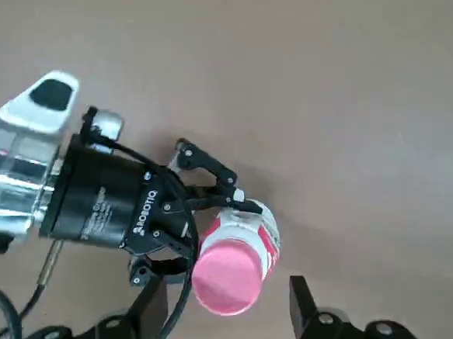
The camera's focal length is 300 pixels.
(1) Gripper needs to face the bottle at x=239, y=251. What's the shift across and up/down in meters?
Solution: right by 0.004 and up by 0.009
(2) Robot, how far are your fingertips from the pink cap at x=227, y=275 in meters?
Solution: 0.019
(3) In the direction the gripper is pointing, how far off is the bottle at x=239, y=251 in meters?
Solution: 0.023
